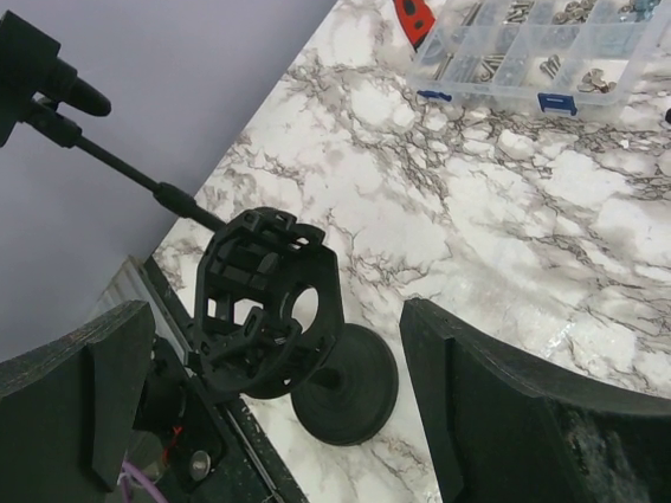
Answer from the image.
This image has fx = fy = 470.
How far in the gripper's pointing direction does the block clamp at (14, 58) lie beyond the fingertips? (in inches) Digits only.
9.5
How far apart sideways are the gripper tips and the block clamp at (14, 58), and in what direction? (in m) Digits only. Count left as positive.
0.196
